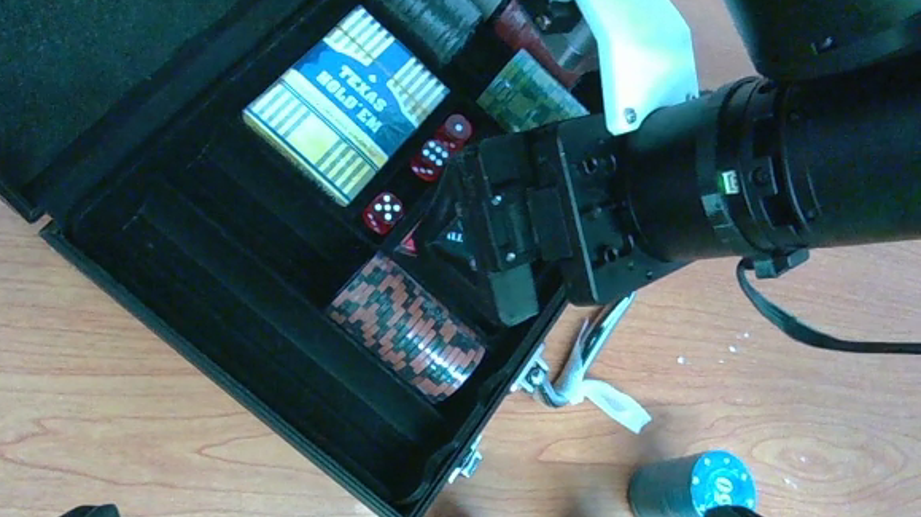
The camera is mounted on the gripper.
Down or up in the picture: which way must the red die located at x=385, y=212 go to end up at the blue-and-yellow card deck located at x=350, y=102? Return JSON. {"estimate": "up"}
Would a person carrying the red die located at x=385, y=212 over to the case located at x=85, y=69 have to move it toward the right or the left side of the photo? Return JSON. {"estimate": "left"}
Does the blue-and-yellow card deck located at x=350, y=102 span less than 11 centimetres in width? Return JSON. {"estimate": true}
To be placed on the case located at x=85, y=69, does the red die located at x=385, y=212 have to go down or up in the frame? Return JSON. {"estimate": "up"}
